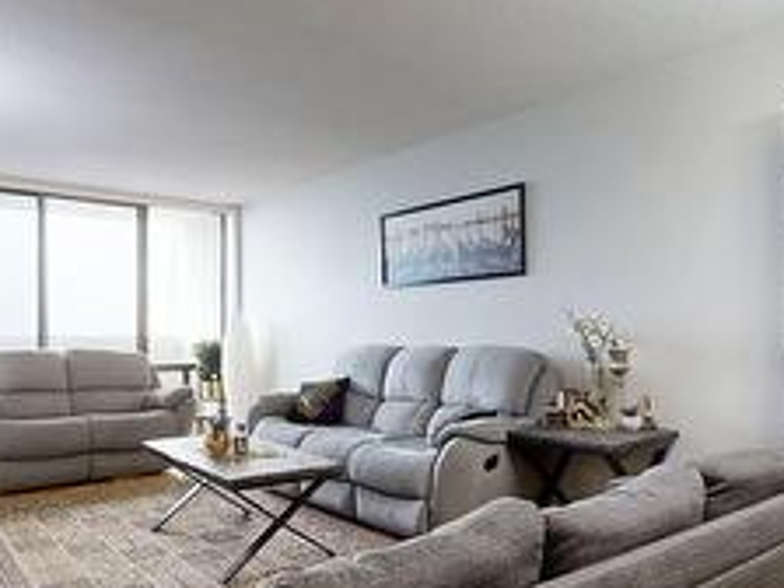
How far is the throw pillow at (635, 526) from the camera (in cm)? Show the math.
Endpoints: (545, 546), (705, 485)
True size ≈ 37.5 cm
Apparent size = √((705 - 545)² + (546 - 485)²) = 171 px
Focal length ≈ 710 px
Distance from the camera = focal length · true size / apparent size = 710 · 37.5 / 171 = 155.7 cm
